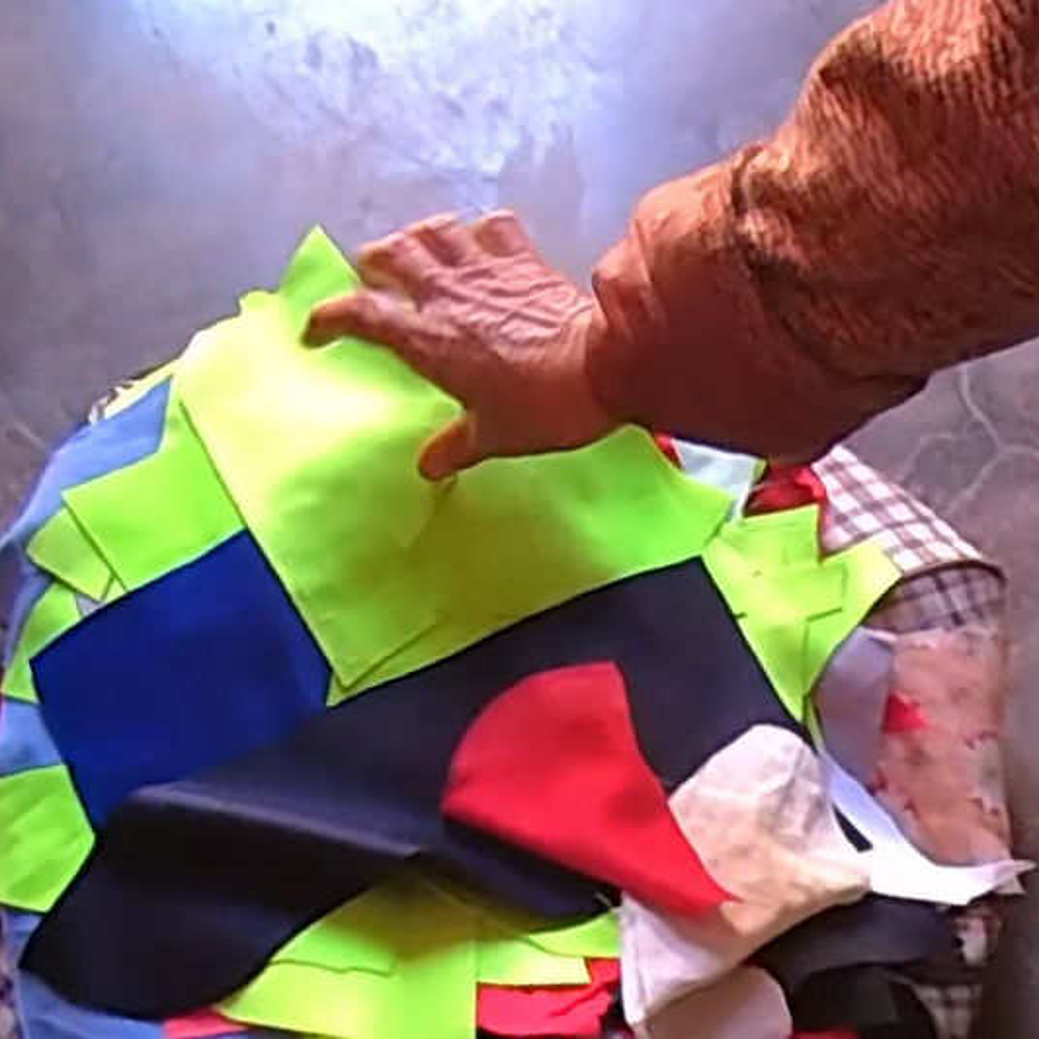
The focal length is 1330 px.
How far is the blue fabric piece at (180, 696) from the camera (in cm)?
58.9
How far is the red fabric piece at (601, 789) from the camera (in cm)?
54.7
